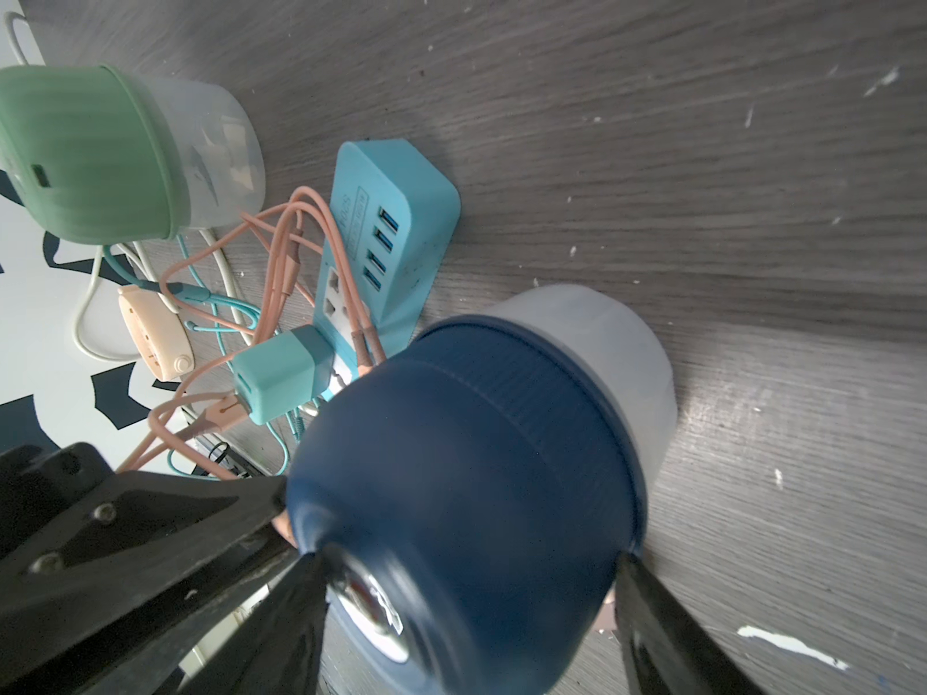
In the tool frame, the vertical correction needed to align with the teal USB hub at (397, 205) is 6.6cm up.
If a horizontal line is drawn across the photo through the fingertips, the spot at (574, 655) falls below it.
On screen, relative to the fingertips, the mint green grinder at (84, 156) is higher.
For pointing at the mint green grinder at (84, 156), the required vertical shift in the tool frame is up.
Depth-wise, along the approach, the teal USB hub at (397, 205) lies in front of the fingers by 10.3cm.
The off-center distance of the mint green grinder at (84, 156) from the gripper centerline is 20.2cm to the left.
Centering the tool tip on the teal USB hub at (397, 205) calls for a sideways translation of 3.8cm to the left.
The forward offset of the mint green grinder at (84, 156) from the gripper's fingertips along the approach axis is 14.9cm.
